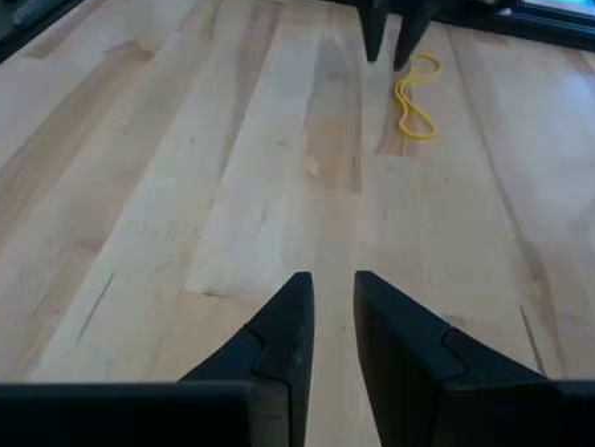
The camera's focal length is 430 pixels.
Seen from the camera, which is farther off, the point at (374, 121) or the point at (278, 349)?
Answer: The point at (374, 121).
